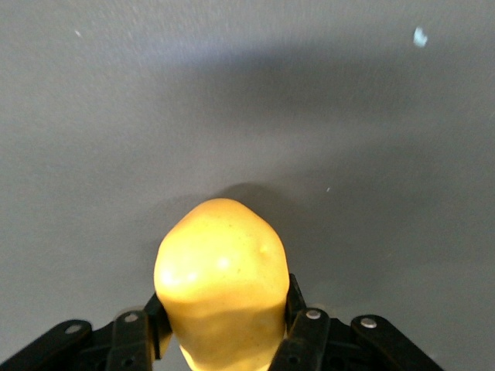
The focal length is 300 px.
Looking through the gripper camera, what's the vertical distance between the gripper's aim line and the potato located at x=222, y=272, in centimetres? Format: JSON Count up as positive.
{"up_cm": 3.4}

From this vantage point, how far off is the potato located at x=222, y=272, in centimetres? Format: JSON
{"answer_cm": 11.6}

